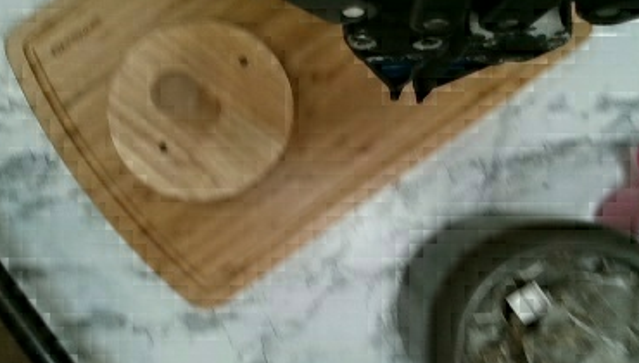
Seen from the camera, the spot at (430, 258) lies at a depth of three hundred ninety-nine millimetres.
Measured from the camera, the spot at (380, 223) is four hundred forty-five millimetres away.
Along the camera's viewing axis, the spot at (563, 102) is four hundred forty-five millimetres out.
Along the camera's viewing axis, the spot at (246, 344) is four hundred forty-five millimetres out.
